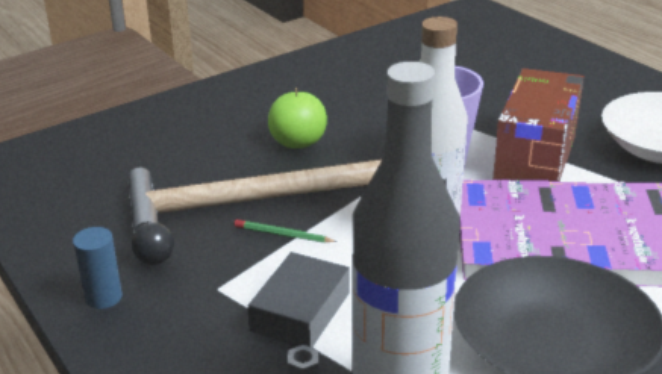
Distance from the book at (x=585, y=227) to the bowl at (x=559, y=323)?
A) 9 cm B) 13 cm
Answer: B
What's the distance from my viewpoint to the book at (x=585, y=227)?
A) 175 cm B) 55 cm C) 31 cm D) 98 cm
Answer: D
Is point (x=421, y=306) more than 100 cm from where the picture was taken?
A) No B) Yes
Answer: A
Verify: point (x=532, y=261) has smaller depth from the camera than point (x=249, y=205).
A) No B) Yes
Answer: B
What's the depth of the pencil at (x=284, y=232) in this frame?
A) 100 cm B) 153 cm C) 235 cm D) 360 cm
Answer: A
